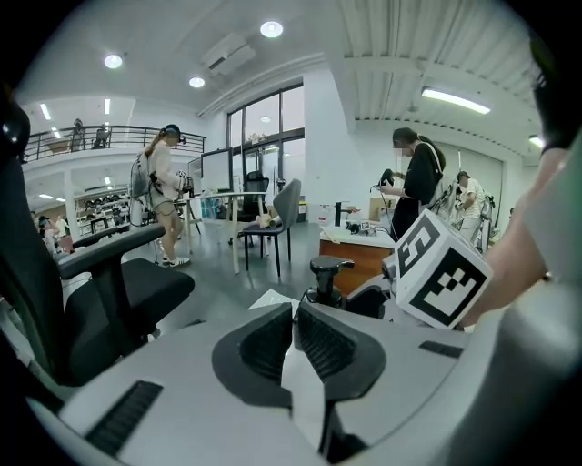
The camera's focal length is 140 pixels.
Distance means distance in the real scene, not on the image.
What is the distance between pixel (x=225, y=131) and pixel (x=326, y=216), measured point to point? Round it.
Approximately 17 feet.
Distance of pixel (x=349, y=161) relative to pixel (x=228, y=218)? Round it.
Approximately 10 feet.
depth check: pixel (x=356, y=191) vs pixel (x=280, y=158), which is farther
Pixel (x=280, y=158).
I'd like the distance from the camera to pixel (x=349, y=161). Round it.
Approximately 10 feet.
